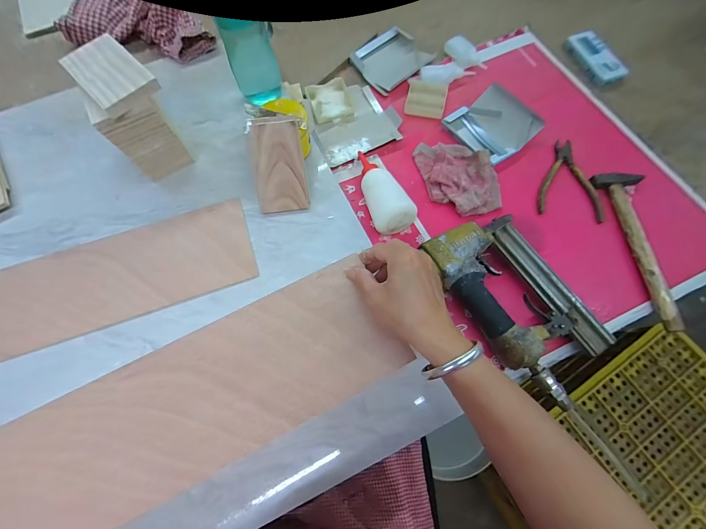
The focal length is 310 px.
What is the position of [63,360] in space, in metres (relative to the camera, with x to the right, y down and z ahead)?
(-0.388, 0.128, 0.418)

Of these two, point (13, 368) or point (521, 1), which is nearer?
point (13, 368)

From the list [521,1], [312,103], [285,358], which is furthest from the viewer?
[521,1]

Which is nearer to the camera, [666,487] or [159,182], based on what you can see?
[159,182]

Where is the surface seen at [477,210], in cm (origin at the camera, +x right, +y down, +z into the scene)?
(19.4, -8.4, 48.7)

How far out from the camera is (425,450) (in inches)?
18.96

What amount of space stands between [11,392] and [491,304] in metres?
0.635

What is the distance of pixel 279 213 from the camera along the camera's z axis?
0.491 metres

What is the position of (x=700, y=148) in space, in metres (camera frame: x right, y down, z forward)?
(0.620, -0.206, 0.555)

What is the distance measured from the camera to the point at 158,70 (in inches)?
23.57

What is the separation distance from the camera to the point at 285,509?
1.174 feet

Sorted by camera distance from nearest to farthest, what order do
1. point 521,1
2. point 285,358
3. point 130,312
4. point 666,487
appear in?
point 285,358, point 130,312, point 666,487, point 521,1

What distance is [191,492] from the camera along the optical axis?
36.1 centimetres

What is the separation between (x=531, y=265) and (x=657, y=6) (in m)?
0.695

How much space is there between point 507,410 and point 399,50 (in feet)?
2.211

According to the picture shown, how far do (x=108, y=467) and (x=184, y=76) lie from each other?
63.7 centimetres

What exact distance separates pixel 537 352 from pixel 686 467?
70.4 cm

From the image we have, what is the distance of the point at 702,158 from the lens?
547 millimetres

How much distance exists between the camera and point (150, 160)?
18.87 inches

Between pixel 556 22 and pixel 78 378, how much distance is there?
105.0 cm

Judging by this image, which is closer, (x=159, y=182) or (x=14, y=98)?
(x=159, y=182)

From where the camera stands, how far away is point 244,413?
320mm

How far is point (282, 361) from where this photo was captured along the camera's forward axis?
336 mm
